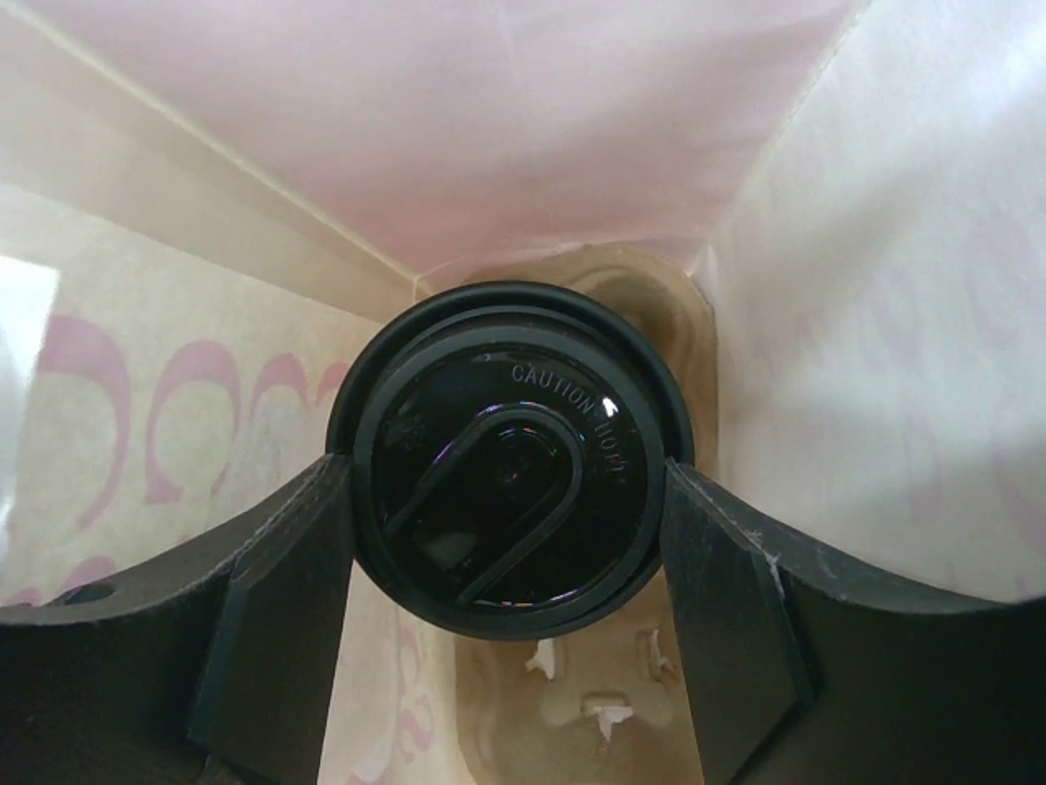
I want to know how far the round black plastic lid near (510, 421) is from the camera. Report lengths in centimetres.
14.0 cm
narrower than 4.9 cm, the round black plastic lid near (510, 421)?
no
